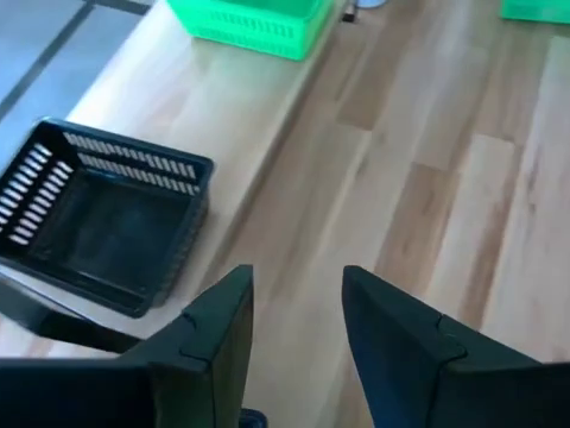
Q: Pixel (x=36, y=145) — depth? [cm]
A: ~29.7 cm.
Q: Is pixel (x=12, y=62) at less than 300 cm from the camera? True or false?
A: True.
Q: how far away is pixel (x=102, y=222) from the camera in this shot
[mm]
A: ~320 mm.
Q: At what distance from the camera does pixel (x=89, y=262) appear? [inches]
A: ~12.1 in.
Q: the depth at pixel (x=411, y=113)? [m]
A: ~0.378 m.
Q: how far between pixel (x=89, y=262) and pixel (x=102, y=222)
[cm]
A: ~3.5 cm.
